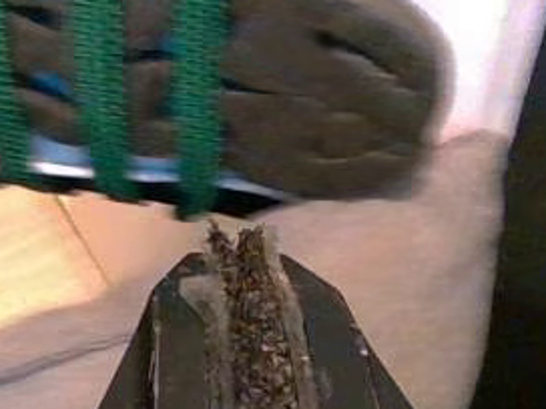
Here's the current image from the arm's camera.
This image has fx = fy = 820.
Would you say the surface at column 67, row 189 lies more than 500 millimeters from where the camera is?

no

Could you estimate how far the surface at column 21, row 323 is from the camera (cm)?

approximately 21.6 centimeters

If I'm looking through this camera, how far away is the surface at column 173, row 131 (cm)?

approximately 23.6 centimeters

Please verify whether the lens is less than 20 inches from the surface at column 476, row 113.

yes

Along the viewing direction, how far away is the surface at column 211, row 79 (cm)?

approximately 22.2 centimeters

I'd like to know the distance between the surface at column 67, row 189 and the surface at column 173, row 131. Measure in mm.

approximately 50 millimeters

